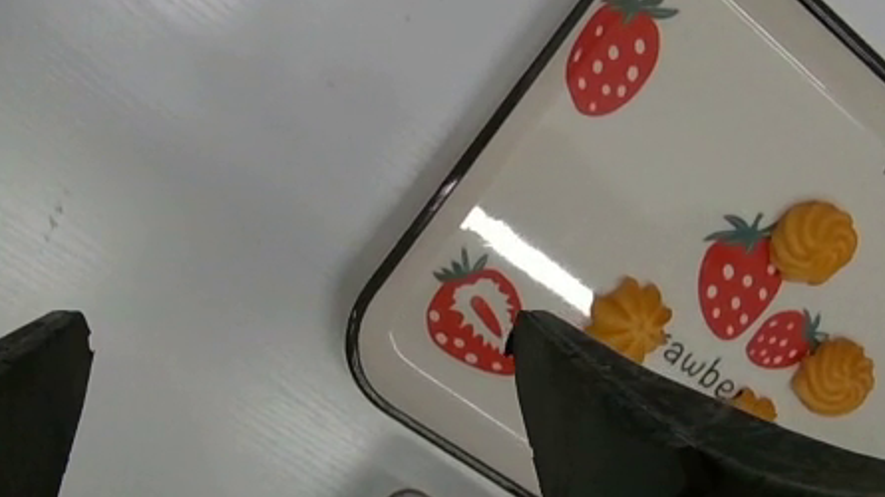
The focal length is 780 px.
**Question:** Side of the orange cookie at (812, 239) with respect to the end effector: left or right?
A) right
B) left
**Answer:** A

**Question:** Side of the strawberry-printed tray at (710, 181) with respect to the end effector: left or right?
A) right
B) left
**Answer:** A

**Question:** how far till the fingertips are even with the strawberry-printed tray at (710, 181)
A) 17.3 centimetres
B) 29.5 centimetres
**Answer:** A

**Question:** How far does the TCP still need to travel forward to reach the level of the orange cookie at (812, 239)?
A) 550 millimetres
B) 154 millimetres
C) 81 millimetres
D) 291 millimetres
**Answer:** B

